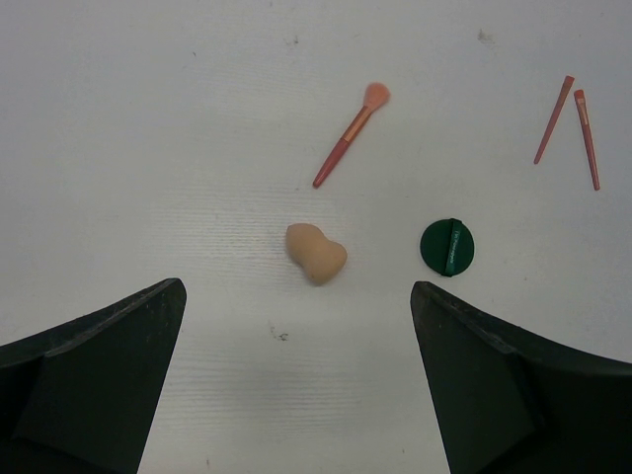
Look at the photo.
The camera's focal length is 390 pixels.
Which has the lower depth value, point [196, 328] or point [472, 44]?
point [196, 328]
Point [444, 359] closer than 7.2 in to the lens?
yep
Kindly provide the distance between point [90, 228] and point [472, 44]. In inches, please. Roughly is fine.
16 in
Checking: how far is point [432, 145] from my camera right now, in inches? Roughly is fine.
14 in
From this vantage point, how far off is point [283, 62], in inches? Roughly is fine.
14 in
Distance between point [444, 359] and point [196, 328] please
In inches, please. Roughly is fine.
10 in
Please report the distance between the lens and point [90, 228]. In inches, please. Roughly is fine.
13 in
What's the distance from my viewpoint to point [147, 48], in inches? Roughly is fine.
14 in
